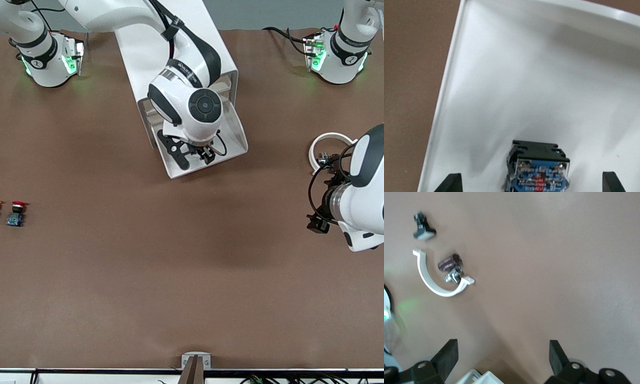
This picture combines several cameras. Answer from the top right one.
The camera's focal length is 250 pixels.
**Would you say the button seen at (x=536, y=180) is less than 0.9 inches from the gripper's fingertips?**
yes

